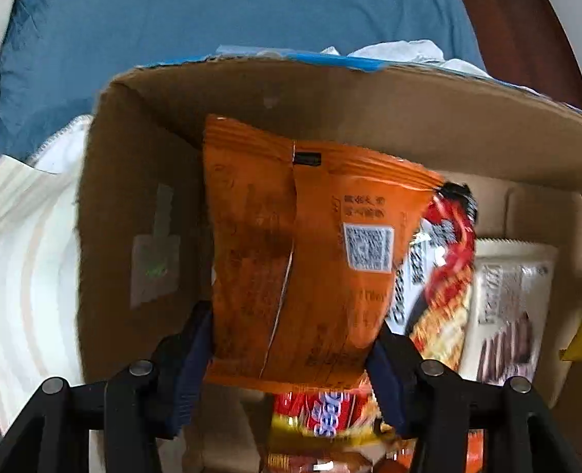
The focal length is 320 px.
In this picture, how far from the camera is the surface at <353, 306>? Report lengths in millimetres.
Answer:
It's roughly 99 mm from the lens.
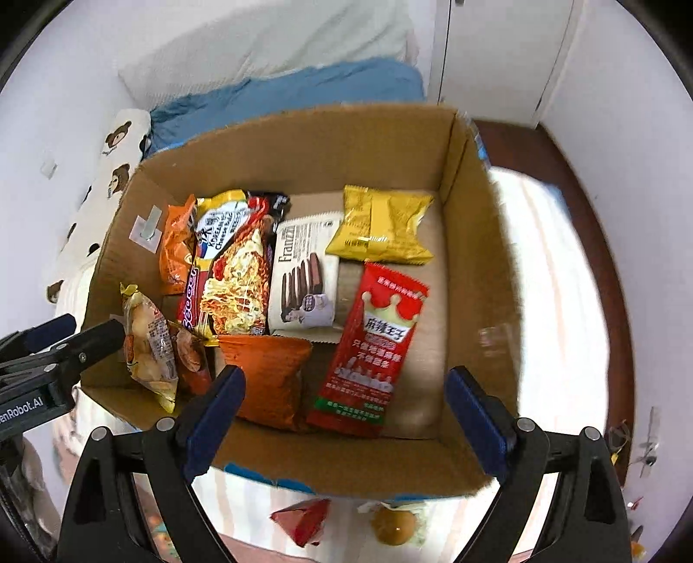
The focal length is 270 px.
In this picture, how far from the camera is the surface at <517, 160>? Report lengths in millimetres.
Answer:
It's roughly 1220 mm from the lens.
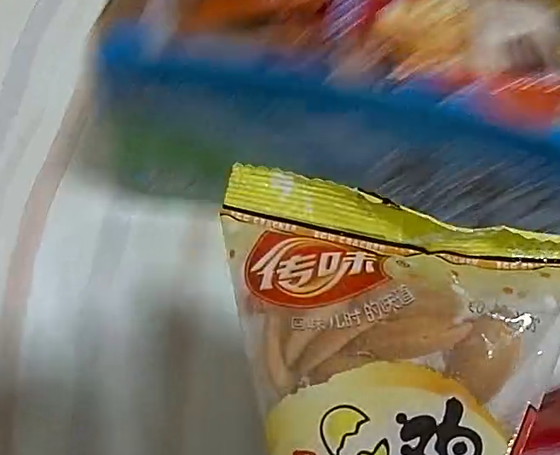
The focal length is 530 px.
In this picture, how far from the camera is the surface at <416, 302>? Report lengths in millimetres.
Answer:
It's roughly 85 mm from the lens.
